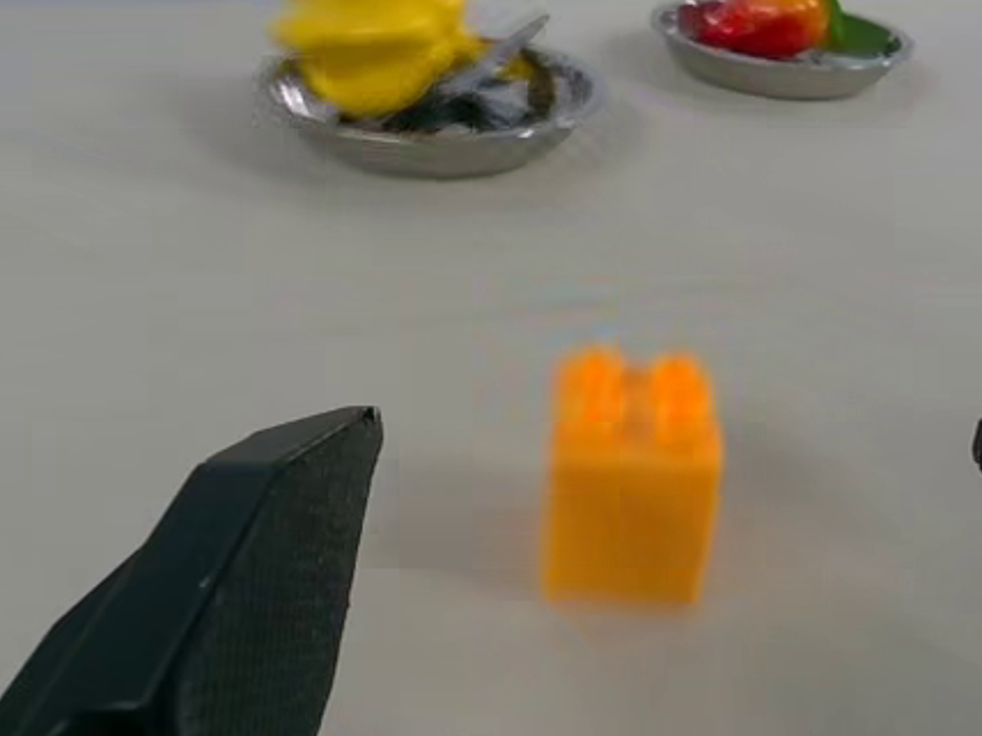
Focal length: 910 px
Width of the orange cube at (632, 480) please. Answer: 1.3 inches
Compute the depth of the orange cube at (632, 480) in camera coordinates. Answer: 7.1 inches
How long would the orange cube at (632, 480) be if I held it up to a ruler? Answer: 2.1 inches
